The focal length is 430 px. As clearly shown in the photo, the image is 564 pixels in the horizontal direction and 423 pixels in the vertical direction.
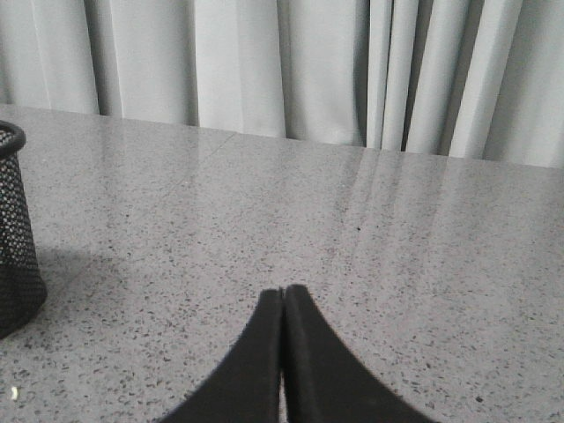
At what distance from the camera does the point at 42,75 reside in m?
0.650

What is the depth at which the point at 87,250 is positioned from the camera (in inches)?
12.01

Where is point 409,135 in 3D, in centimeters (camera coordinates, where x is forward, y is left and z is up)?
(61.8, -17.7, 9.6)

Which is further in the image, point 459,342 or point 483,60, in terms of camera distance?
point 483,60

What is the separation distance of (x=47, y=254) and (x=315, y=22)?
44.7 centimetres

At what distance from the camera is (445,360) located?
0.759 feet

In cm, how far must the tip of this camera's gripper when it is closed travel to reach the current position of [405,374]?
13.2

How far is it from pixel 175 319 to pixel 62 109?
53.7 cm

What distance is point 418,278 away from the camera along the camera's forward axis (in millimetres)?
302

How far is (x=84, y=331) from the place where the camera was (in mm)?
232

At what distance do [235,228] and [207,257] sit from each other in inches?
1.95

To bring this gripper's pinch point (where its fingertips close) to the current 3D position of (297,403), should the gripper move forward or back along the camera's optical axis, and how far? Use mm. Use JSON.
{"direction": "back", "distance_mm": 45}

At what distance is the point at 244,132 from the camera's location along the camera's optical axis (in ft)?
2.053

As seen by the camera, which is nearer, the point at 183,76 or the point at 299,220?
the point at 299,220

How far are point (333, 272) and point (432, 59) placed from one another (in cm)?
38.6

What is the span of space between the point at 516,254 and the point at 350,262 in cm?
13.9

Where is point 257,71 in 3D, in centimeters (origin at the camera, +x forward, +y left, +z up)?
(59.2, 3.8, 17.8)

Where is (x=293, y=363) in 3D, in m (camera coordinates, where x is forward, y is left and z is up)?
(0.082, -0.002, -0.030)

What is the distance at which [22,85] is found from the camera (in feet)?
2.200

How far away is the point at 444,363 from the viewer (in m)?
0.229

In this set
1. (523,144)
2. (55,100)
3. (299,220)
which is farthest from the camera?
(55,100)

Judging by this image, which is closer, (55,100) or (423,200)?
(423,200)

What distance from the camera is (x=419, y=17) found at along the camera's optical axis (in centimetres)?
54.9

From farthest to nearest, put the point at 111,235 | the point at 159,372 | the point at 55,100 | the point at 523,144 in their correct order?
the point at 55,100
the point at 523,144
the point at 111,235
the point at 159,372

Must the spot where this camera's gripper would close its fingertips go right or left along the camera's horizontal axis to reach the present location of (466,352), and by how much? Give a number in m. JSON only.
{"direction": "right", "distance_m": 0.098}

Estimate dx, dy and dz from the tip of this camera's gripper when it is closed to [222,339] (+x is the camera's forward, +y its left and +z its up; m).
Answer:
(0.117, 0.035, -0.042)

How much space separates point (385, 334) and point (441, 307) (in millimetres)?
50
